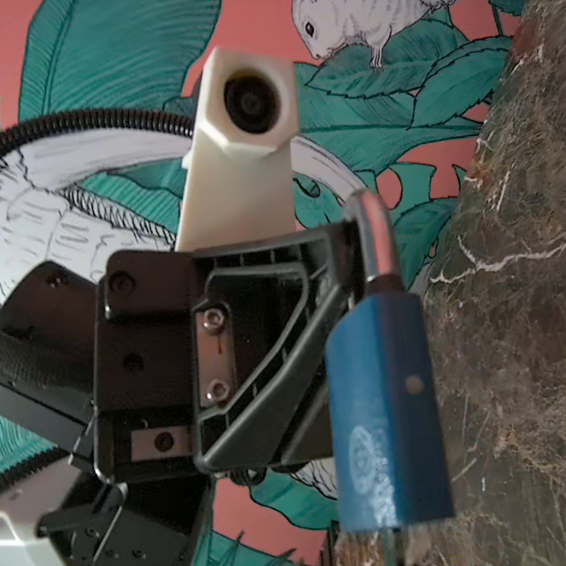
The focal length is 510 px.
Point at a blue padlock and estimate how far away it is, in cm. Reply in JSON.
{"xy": [381, 375], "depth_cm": 8.0}
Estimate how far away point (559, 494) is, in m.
0.282
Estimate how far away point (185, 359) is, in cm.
16.6
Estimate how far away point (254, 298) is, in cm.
16.2
